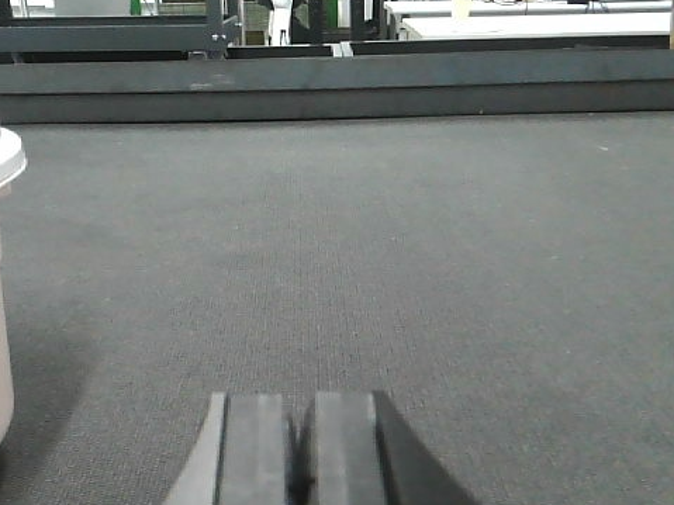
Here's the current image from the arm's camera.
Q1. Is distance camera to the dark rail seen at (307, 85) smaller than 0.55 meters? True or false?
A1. false

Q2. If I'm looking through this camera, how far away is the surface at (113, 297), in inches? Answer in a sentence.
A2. The distance from the camera to the surface at (113, 297) is 18.5 inches.

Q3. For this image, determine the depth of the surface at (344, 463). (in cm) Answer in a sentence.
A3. The range from the camera to the surface at (344, 463) is 9.2 centimeters.

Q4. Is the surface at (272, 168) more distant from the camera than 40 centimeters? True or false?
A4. true

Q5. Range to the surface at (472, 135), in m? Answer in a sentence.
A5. The estimated depth of the surface at (472, 135) from the camera is 0.839 meters.

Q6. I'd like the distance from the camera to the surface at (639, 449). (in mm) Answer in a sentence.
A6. The estimated depth of the surface at (639, 449) from the camera is 330 millimeters.

